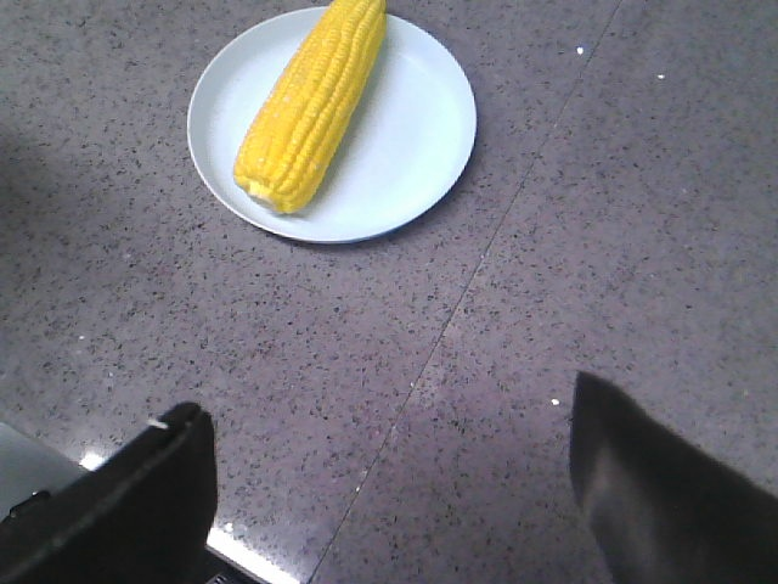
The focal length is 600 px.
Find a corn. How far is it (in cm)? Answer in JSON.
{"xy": [293, 139], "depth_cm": 34.4}
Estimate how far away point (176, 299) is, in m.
0.353
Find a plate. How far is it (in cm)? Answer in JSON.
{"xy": [406, 146], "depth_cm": 39.7}
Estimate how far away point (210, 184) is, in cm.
36.4
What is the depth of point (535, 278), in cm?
36.1
